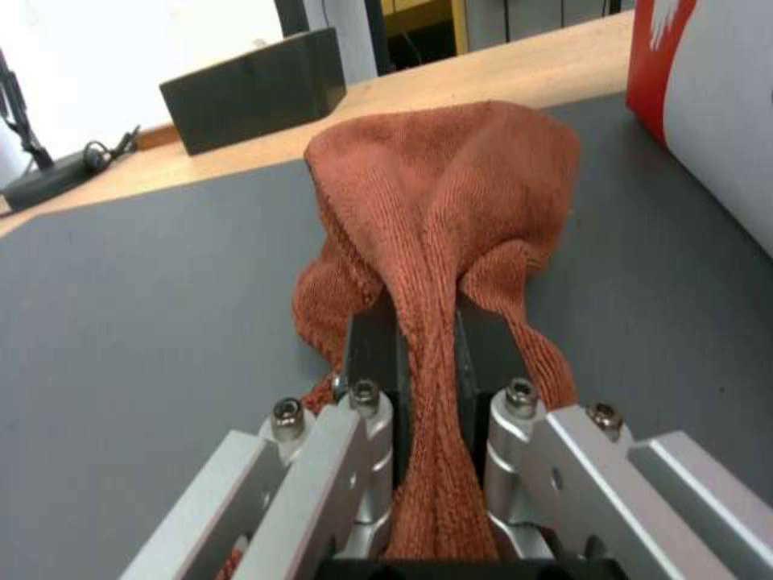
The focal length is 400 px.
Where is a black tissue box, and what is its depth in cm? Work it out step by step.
Location: (283, 85)
Edge pixels: (175, 124), (340, 64)
Size in pixels = √((340 - 175)² + (124 - 64)²) = 176 px
Real size ≈ 24.9 cm
Depth = focal length × real size / size in pixels = 400 × 24.9 / 176 = 56.6 cm
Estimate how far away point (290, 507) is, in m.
0.063
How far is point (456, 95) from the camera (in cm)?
44.9
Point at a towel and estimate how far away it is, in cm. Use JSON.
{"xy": [441, 200], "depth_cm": 13.5}
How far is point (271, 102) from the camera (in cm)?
53.5
